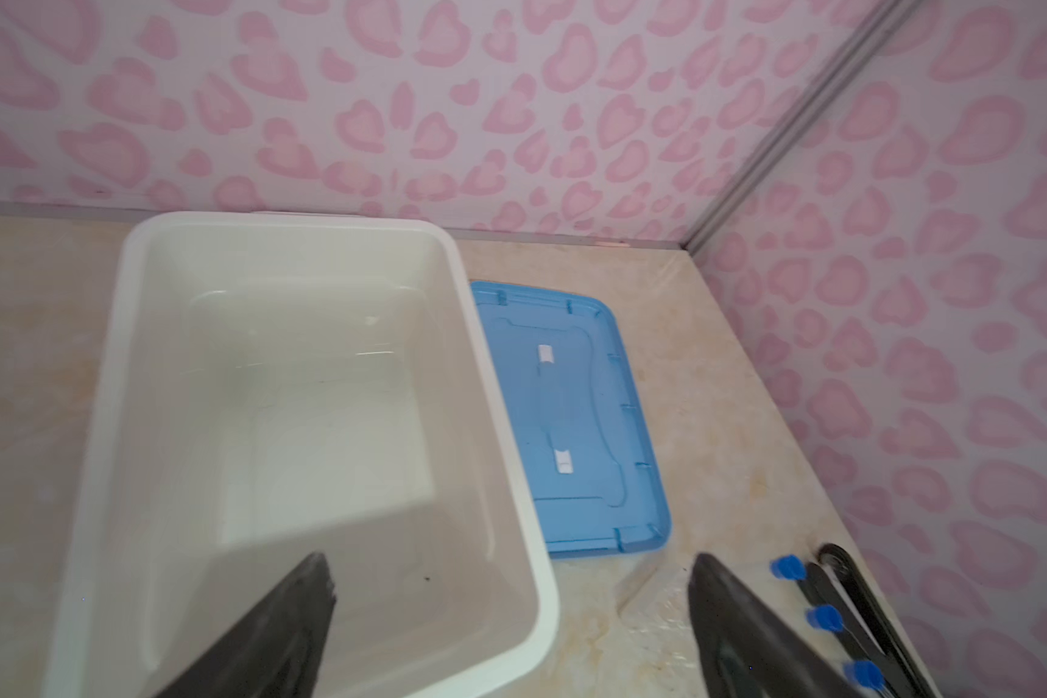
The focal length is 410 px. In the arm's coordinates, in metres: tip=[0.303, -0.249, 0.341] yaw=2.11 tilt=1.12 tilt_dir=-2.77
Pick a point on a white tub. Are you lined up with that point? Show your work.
White tub: at (492, 384)
Where the gripper would land if lowered vertically: (374, 640)
Error right in the picture ≈ 0.047 m
Error up in the picture ≈ 0.144 m
Picture right, in the arm's axes = (cos(yaw), sin(yaw)) = (cos(2.11), sin(2.11)) = (-0.513, 0.858)
Picture up, in the arm's axes = (-sin(yaw), cos(yaw)) = (-0.858, -0.513)
Move = error right × picture right + error up × picture up = 0.047 × (-0.513, 0.858) + 0.144 × (-0.858, -0.513) = (-0.148, -0.034) m
New position = tip + move = (0.303, -0.249) + (-0.148, -0.034) = (0.155, -0.283) m
Distance to move = √((-0.148)² + (-0.034)²) = 0.152 m
Lined up (within 0.02 m)? 0.152 ≥ 0.02, so no
